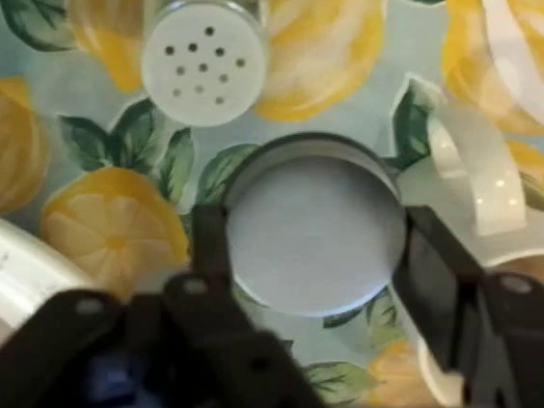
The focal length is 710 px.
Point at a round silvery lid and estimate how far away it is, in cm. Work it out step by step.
Pixel: (315, 212)
Edges: (304, 135), (327, 315)
Apparent span = sqrt((327 - 304)**2 + (315 - 135)**2) = 181 px
Physical span ~ 4.3 cm
Distance from the camera = focal length * physical span / apparent span = 710 * 4.3 / 181 = 16.9 cm
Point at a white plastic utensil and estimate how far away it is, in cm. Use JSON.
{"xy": [508, 46], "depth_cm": 31.5}
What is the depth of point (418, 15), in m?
0.311
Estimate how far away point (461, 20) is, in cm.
31.1
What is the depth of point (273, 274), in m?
0.169
